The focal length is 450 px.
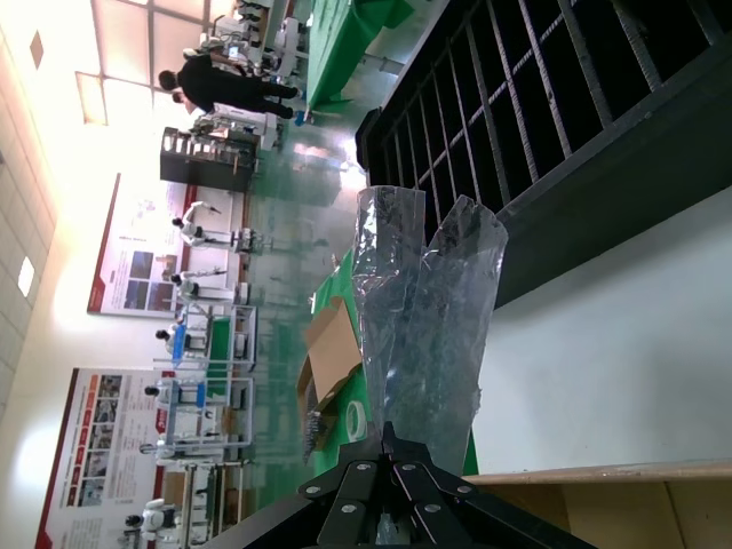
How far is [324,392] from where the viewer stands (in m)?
1.155

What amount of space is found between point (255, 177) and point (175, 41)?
2.504 meters

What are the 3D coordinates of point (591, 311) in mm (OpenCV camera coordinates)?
(245, 42, 477)

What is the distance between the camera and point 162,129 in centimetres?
802.6

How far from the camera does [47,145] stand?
6.807 metres

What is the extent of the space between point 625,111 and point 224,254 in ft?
26.083

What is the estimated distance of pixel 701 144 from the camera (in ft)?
1.042

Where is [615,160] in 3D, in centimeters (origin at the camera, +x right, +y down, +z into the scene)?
(18.4, -8.1, 32.4)

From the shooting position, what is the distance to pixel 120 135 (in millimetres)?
8064

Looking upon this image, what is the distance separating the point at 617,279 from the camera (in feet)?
1.484

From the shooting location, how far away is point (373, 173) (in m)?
0.712

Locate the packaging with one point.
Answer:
(421, 321)

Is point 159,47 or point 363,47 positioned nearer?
point 363,47

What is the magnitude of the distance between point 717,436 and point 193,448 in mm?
6823

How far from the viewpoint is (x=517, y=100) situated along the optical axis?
441 mm

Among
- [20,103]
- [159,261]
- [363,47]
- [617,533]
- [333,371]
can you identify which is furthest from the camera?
[159,261]

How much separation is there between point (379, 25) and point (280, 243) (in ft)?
14.483

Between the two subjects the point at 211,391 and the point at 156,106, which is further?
the point at 156,106
